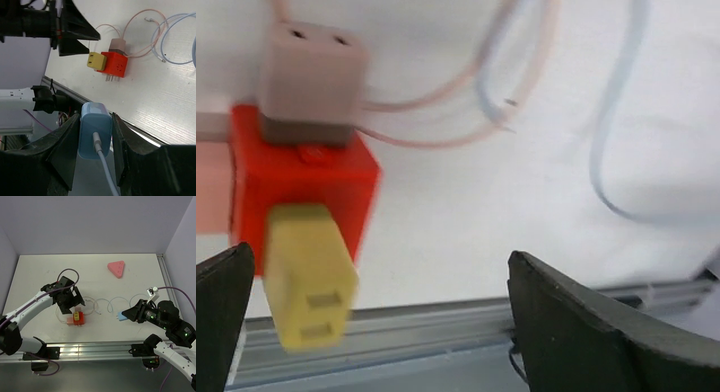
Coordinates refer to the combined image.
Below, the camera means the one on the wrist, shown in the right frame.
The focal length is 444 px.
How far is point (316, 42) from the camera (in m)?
0.172
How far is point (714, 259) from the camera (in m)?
0.670
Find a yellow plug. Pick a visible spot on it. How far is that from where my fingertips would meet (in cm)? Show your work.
Where the fingertips would meet: pixel (379, 258), depth: about 14.9 cm
Yellow plug: pixel (310, 291), depth: about 15.6 cm
Forward = object depth - fingertip depth = 15.6 - 14.9 = 0.7 cm
Right of the fingertips: about -2.5 cm
Down from the fingertips: about 1.3 cm
Distance = sqrt(forward^2 + right^2 + down^2) = sqrt(0.7^2 + (-2.5)^2 + 1.3^2) = 2.9 cm
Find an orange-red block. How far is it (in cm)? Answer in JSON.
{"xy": [303, 173], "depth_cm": 17.8}
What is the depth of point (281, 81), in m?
0.171
